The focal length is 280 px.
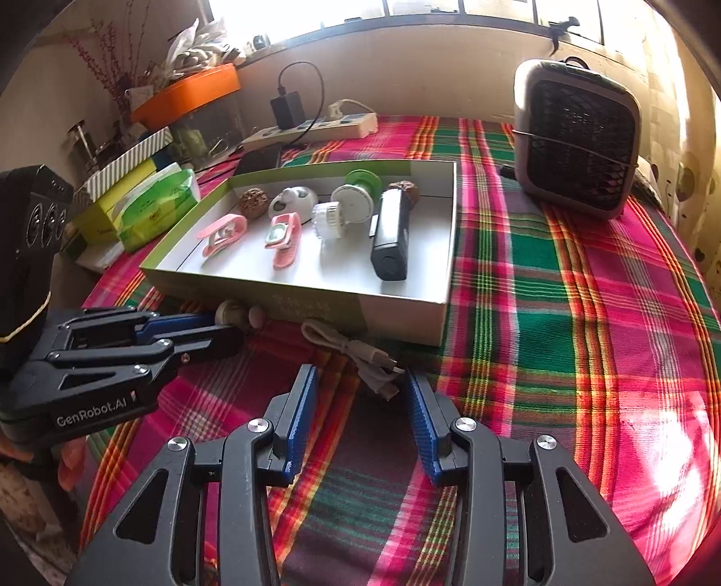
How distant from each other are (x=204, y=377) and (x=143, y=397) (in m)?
0.069

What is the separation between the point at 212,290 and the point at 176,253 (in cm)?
10.5

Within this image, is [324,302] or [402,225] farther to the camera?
[402,225]

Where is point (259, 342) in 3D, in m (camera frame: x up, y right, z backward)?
(-0.024, -0.060, -0.158)

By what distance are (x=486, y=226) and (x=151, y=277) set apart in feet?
0.905

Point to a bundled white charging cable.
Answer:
(356,351)

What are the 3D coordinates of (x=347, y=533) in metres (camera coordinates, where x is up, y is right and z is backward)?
(-0.096, -0.005, -0.086)

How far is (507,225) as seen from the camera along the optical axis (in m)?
0.186

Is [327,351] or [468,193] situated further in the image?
[468,193]

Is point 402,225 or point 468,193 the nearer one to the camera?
point 402,225

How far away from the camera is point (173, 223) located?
0.983 feet

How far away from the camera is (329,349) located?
14.7 centimetres

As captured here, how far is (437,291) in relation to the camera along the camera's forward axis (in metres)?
0.156

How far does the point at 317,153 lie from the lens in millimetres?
337

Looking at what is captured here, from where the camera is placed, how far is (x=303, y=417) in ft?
0.290

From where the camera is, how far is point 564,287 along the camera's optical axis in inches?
5.57

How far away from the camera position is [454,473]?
6.4cm

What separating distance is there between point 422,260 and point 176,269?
221mm
